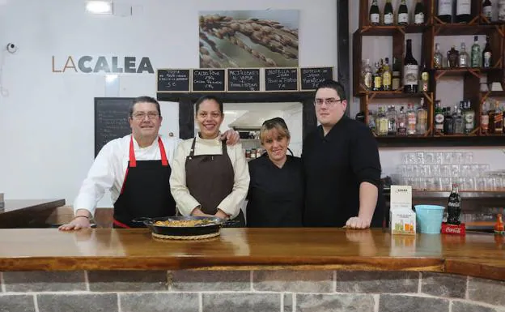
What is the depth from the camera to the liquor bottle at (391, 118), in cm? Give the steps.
Edges: (391, 105), (391, 134)
True span parallel to the image plane ~ 29.4 cm
Span in pixels = 134 - 105 = 29 px
Focal length ~ 400 px
Distance from the camera = focal length * true span / span in pixels = 400 * 29.4 / 29 = 405.5 cm
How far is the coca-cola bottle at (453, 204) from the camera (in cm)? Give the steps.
Edges: (453, 183), (453, 224)
True span parallel to the image plane ~ 19.3 cm
Span in pixels = 224 - 183 = 41 px
Distance from the camera = focal length * true span / span in pixels = 400 * 19.3 / 41 = 188.3 cm
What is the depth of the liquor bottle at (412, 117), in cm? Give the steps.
Edges: (411, 104), (411, 134)
True span parallel to the image plane ~ 29.5 cm
Span in pixels = 134 - 104 = 30 px
Distance from the camera = focal length * true span / span in pixels = 400 * 29.5 / 30 = 393.3 cm
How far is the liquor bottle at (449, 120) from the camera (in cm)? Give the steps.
Edges: (448, 106), (448, 134)
True span parallel to the image plane ~ 27.8 cm
Span in pixels = 134 - 106 = 28 px
Distance from the camera = focal length * true span / span in pixels = 400 * 27.8 / 28 = 397.1 cm
